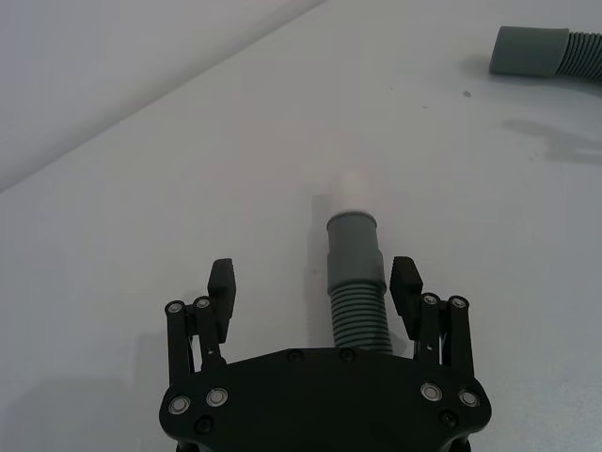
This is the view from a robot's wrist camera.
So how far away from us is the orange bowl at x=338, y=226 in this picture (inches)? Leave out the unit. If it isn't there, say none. none
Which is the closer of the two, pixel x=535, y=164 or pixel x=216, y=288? pixel x=216, y=288
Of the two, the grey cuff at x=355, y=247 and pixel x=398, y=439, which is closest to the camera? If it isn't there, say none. pixel x=398, y=439
